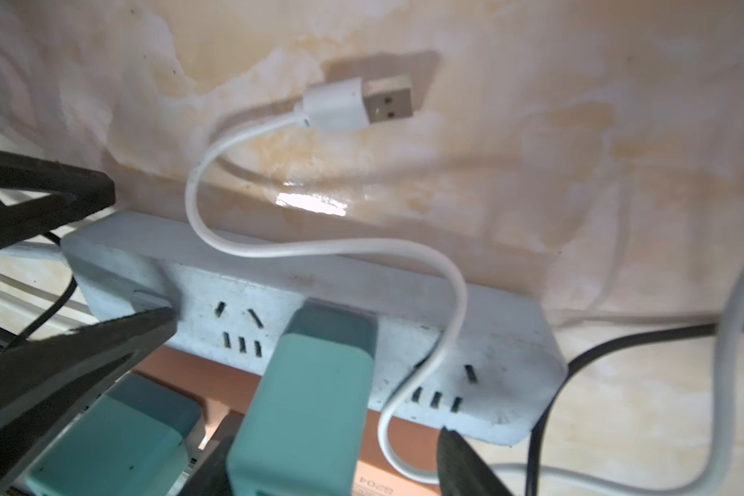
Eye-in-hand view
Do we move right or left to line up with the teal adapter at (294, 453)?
left

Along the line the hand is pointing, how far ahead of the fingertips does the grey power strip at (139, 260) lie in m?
0.040 metres

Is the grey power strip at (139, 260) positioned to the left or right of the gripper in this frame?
left

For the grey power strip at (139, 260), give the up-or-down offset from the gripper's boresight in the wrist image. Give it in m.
up by 0.042 metres

